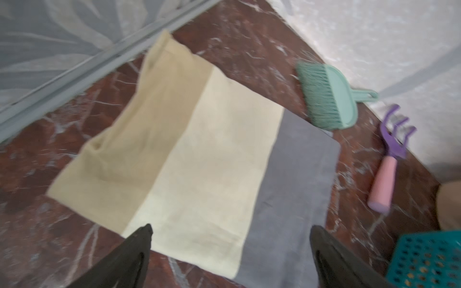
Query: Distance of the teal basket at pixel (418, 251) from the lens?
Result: Approx. 223 mm.
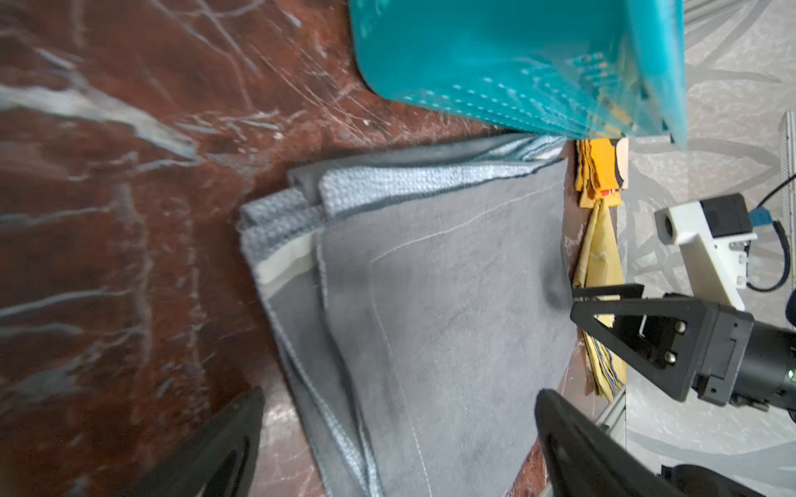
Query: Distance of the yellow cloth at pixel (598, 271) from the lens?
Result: Approx. 390 mm.
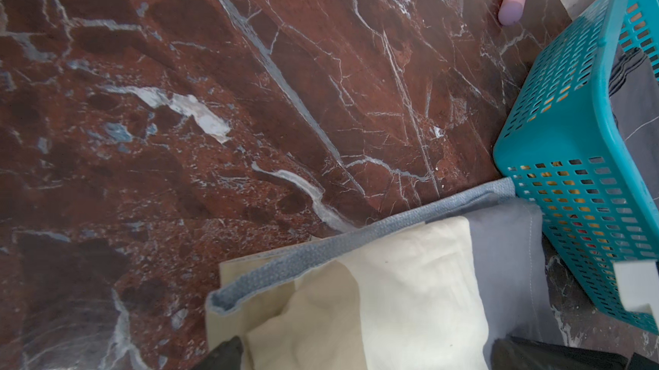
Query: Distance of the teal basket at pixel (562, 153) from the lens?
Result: Approx. 201 mm.
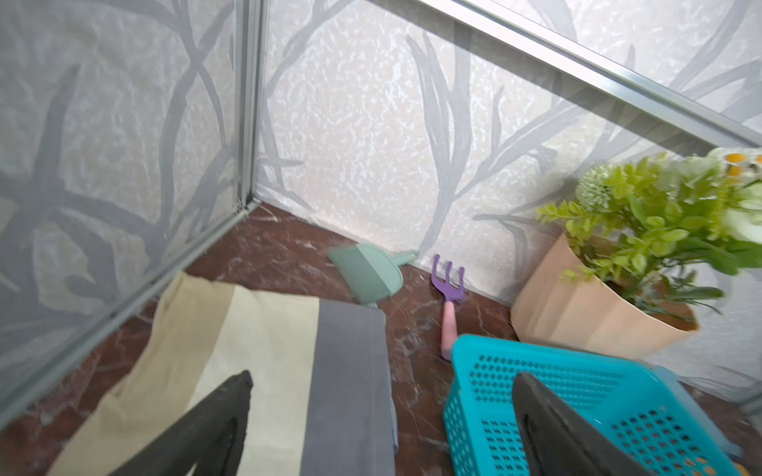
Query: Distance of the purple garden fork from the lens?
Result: Approx. 516 mm.
